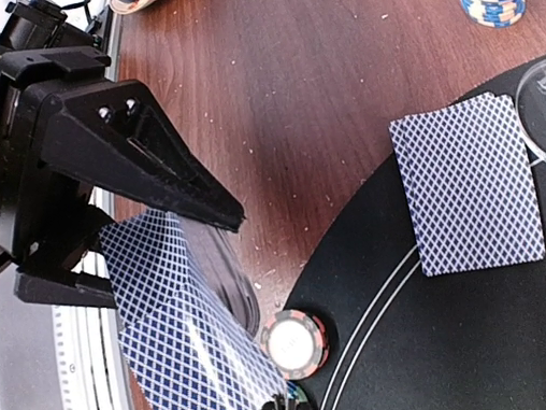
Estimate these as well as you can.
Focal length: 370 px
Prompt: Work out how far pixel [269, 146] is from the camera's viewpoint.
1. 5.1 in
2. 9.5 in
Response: 2

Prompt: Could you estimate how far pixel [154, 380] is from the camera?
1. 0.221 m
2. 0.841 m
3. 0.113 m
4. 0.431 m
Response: 3

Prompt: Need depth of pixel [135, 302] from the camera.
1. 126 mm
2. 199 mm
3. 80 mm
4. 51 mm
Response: 1

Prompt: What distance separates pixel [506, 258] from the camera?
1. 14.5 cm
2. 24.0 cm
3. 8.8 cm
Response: 1

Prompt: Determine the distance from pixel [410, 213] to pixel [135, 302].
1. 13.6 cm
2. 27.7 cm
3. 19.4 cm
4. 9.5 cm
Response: 1

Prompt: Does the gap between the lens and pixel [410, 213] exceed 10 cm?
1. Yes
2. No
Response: 1

